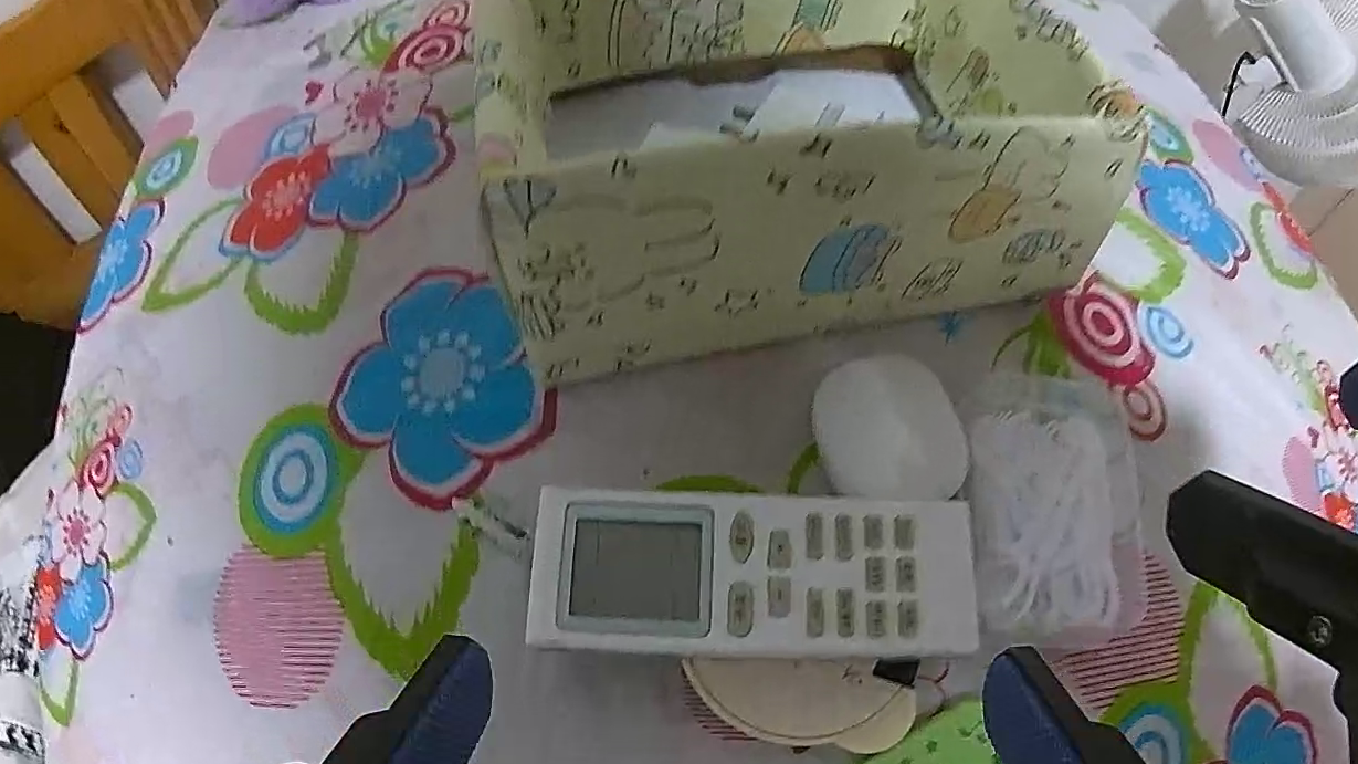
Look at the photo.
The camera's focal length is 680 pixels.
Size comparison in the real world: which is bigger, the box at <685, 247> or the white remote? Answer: the box
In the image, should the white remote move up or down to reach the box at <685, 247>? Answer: up
